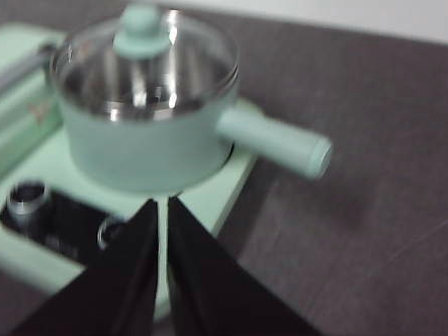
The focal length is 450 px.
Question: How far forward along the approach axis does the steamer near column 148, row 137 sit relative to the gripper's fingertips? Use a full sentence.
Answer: The axial distance from the jaws to the steamer near column 148, row 137 is 19.9cm.

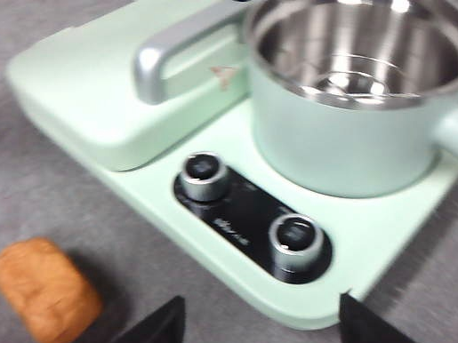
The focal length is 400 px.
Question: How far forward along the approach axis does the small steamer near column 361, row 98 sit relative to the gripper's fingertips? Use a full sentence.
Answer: The axial distance from the jaws to the small steamer near column 361, row 98 is 13.1cm.

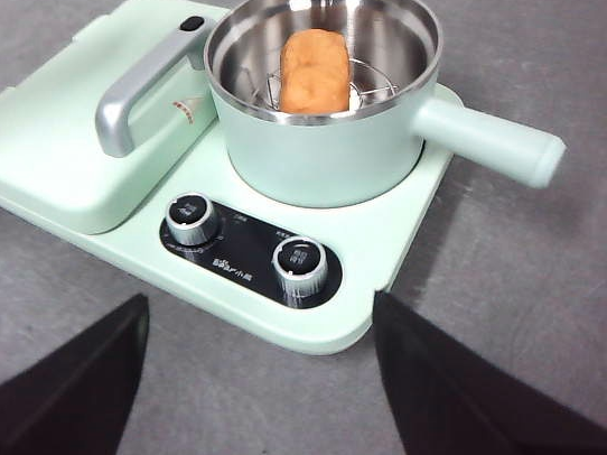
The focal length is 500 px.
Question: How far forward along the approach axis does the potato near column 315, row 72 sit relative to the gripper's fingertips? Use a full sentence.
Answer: The axial distance from the jaws to the potato near column 315, row 72 is 22.2cm.

